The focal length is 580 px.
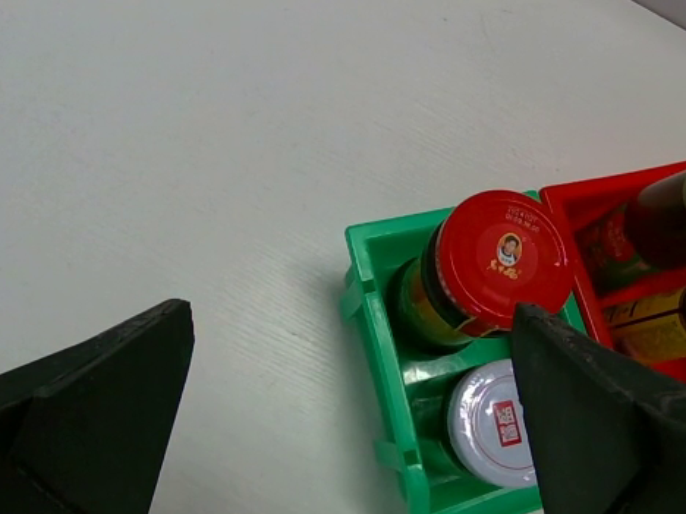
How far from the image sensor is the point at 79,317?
357mm

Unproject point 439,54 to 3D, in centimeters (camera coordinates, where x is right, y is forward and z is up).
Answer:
(7.6, 45.0, 16.0)

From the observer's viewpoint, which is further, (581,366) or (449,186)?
(449,186)

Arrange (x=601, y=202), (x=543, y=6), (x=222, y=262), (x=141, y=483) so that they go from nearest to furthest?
(x=141, y=483)
(x=601, y=202)
(x=222, y=262)
(x=543, y=6)

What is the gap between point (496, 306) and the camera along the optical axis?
0.821 ft

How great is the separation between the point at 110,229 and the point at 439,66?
0.270 m

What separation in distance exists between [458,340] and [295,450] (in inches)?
4.85

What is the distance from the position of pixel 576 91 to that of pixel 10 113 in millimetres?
419

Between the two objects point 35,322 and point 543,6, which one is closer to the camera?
point 35,322

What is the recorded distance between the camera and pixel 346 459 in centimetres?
35.4

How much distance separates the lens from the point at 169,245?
377 mm

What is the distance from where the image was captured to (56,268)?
363mm

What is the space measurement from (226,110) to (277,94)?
0.039 metres

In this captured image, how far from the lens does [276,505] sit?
34.1cm

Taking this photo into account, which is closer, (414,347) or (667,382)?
(667,382)

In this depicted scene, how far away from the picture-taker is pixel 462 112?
43.7 centimetres

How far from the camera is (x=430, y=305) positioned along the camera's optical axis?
29.0 centimetres

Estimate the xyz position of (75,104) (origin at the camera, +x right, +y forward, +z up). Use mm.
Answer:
(-181, 396, 104)

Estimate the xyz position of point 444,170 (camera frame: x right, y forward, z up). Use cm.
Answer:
(7.5, 42.1, 6.4)

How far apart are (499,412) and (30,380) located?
230 millimetres

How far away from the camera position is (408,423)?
0.287 meters

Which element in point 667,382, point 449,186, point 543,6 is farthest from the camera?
point 543,6

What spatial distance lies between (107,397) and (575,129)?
430mm
